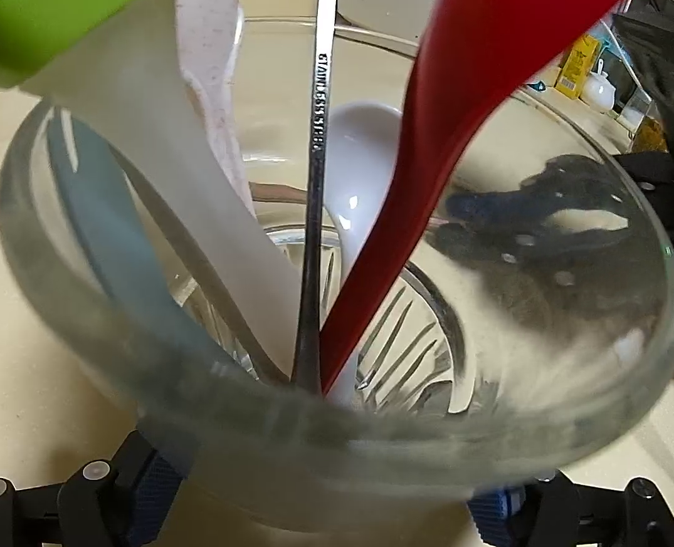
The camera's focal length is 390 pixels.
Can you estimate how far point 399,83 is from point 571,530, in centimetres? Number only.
38.8
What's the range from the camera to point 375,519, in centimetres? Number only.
10.4
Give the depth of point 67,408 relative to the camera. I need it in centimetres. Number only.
10.6
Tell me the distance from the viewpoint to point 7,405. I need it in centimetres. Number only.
9.8
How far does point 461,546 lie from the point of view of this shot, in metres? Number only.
0.100
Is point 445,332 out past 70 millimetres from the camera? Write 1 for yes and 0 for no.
1
